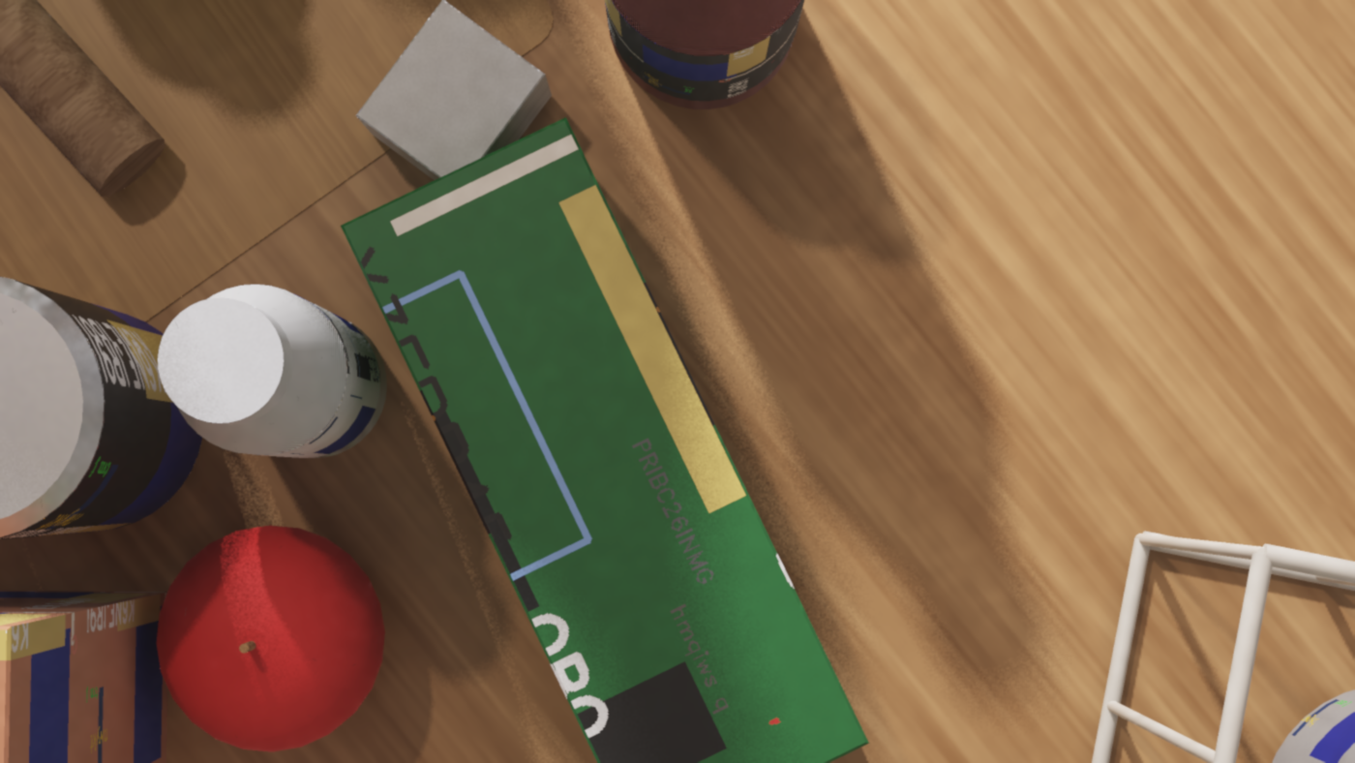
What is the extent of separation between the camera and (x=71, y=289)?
65.1cm

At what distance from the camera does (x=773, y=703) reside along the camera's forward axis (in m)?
0.575

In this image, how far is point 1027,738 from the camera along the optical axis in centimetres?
64.6

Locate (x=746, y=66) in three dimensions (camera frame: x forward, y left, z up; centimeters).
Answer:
(59.8, -1.9, 8.7)

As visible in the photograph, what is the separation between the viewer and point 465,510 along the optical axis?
0.649 metres

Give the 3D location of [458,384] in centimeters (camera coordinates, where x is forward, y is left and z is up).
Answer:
(57.9, 5.9, -0.1)

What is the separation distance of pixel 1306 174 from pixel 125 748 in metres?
0.384

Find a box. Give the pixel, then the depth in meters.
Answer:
(598, 466), 0.578 meters

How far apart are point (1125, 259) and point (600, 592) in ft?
0.646

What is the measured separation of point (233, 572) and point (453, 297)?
0.099 m

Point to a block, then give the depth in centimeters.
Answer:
(454,96), 61.9 centimeters

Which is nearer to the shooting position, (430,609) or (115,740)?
(115,740)

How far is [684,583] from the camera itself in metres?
0.576

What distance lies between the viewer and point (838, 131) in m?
0.654

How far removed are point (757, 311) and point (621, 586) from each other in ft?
0.374

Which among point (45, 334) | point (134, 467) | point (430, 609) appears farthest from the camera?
point (430, 609)

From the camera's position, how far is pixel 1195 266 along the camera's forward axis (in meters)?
0.653

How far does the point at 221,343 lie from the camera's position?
1.694 feet

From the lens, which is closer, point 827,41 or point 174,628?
point 174,628
